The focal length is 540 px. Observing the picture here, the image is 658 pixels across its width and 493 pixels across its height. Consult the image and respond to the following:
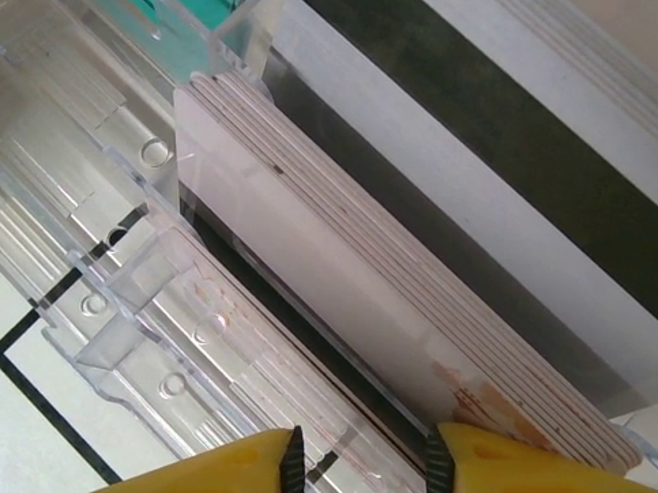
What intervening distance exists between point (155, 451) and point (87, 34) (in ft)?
0.47

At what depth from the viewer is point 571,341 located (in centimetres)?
8.7

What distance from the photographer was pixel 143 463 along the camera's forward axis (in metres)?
0.17

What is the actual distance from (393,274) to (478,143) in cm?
2.3

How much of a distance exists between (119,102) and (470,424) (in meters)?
0.16

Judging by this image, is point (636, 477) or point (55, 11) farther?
point (55, 11)

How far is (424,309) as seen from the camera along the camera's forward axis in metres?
0.08

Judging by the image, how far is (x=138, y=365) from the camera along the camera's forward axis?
173 mm

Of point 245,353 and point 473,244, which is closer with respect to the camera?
point 473,244

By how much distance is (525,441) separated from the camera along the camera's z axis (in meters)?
0.08

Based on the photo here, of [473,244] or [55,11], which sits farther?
[55,11]

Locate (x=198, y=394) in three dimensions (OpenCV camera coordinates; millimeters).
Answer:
(-41, 47, 170)

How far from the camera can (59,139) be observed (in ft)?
0.61

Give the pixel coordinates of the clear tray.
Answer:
[123, 252]

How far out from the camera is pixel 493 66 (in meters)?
0.07

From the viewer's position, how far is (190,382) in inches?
6.73

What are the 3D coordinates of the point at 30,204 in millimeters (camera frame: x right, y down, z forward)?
(-99, -14, 183)

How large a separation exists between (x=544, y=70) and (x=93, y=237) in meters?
0.16
